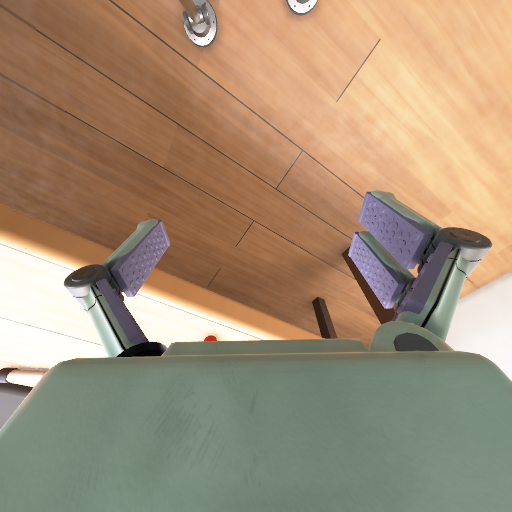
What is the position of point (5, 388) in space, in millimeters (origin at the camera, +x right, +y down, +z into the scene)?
(-420, 222, 339)

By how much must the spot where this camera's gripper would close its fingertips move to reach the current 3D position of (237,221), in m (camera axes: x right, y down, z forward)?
(-0.092, -0.150, 0.850)

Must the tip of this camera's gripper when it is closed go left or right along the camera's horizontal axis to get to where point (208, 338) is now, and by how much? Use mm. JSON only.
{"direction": "left", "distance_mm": 62}

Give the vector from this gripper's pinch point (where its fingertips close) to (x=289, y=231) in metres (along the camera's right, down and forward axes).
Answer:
(0.165, -0.105, 0.881)

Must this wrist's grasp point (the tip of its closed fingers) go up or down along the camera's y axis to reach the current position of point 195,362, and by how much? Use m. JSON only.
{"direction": "down", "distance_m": 0.037}

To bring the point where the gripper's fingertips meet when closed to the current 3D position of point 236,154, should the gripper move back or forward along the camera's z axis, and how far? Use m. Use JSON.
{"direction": "forward", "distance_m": 0.675}

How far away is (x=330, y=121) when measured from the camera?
2.419ft

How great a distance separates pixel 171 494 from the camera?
2.4cm

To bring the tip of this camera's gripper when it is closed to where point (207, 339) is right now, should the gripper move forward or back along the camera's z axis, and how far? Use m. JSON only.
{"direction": "forward", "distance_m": 0.123}

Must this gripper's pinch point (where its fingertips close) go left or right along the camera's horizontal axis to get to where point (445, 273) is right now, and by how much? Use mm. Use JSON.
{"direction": "right", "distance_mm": 52}

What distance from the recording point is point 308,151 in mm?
796

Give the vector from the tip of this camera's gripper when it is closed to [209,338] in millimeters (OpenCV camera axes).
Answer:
(-61, 121, 124)

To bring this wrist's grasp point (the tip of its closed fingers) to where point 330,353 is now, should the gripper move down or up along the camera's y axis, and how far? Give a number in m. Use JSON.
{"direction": "down", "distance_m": 0.036}

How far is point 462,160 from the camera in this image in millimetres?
812

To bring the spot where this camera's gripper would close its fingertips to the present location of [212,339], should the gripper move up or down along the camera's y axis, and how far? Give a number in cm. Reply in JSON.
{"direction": "down", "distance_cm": 12.2}

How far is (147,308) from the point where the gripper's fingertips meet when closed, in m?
0.176

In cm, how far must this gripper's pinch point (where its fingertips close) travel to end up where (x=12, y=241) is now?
22.2
